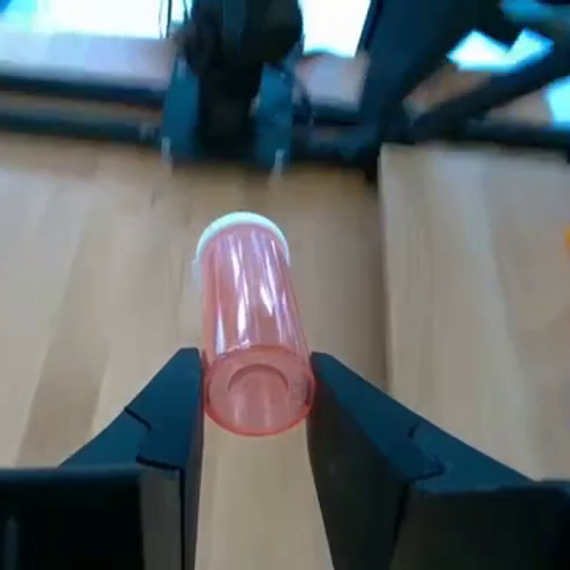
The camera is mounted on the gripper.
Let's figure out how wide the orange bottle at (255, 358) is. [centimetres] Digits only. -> 2.2
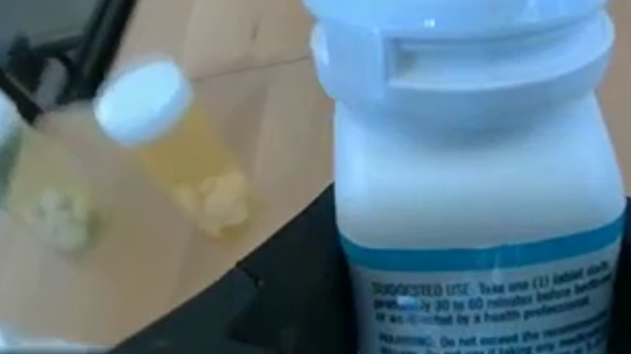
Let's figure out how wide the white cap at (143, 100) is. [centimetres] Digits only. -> 2.6
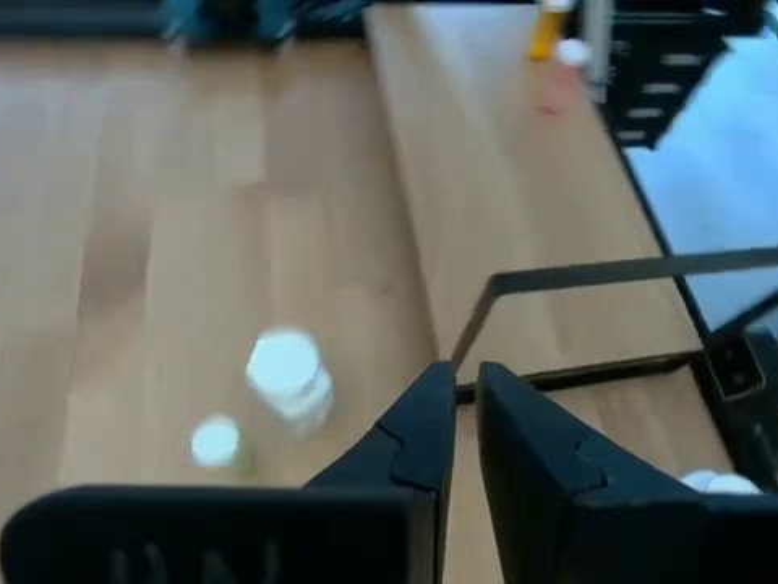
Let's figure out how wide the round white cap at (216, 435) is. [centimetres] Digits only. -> 2.7
